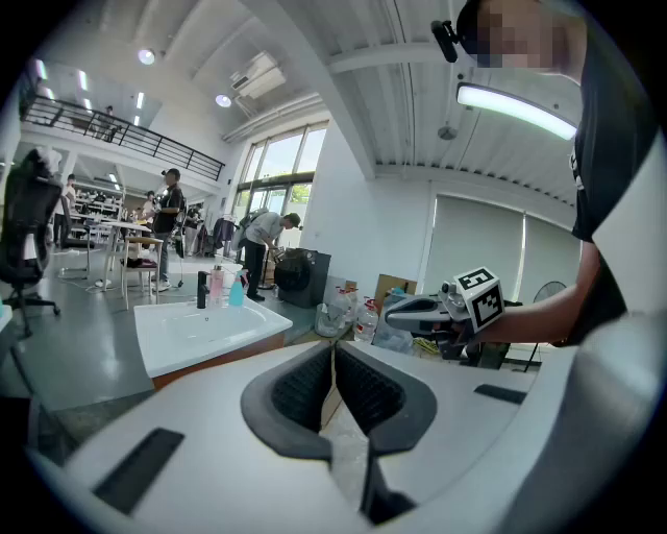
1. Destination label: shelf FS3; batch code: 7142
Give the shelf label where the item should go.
The item should go to shelf FS3.
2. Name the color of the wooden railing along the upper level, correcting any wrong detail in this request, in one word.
Metal-black
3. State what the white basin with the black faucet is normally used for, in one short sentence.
It is normally used for washing hands or rinsing things.
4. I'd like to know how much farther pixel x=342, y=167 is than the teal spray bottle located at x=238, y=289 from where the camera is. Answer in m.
about 2.29 meters
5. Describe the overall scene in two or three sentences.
This is a fisheye view of a bright, high-ceilinged indoor workspace, with dark gripper jaws in the foreground and a white sink behind them. On the right, a person in a dark shirt holds a device carrying a black-and-white marker cube. Other people, tables and chairs are visible in the background, along with tall windows and a railed upper level.
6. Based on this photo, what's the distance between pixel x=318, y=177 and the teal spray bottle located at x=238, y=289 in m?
about 3.32 meters
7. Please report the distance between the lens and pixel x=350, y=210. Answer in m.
about 3.02 meters
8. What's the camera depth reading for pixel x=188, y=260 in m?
about 3.54 meters
